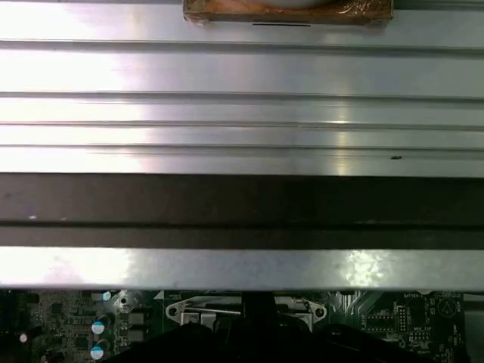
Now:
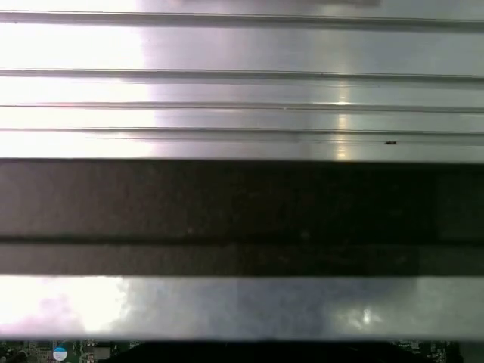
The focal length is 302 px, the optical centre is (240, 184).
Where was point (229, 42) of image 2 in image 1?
[231, 63]
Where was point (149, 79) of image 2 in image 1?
[152, 99]
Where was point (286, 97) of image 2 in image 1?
[287, 116]
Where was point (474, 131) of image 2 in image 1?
[473, 148]
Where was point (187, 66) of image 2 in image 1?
[190, 87]
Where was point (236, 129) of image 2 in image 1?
[238, 148]
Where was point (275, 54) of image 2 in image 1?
[277, 74]
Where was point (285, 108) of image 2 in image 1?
[287, 127]
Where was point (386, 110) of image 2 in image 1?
[386, 129]
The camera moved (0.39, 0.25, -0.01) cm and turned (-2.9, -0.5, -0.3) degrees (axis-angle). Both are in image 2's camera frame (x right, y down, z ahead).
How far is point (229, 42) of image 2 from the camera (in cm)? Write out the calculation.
In image 1: (231, 63)
Lens distortion: small
Corrected for the turn = (231, 63) rotated by (2.9, 0.5, 0.3) degrees = (234, 45)
Disparity in x = 234 - 229 = 5 px, too small to triangulate
Estimated depth ~ 20.6 cm
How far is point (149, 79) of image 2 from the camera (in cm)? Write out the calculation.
In image 1: (152, 99)
Lens distortion: small
Corrected for the turn = (152, 99) rotated by (2.9, 0.5, 0.3) degrees = (154, 82)
Disparity in x = 154 - 149 = 5 px, too small to triangulate
Estimated depth ~ 20.7 cm
